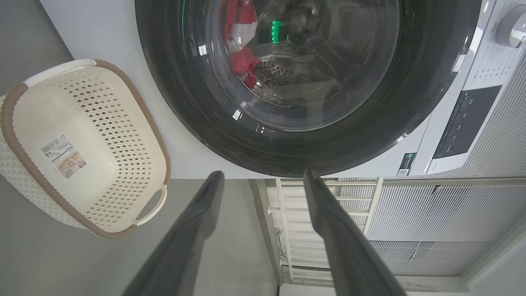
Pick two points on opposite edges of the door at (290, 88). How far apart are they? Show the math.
Actual span ≈ 47.3 cm
Opposite edges: (158, 88), (447, 88)
Span in the image = 447 − 158 = 289 px
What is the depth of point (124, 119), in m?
0.453
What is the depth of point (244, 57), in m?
0.435
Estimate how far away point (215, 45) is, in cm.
38.2
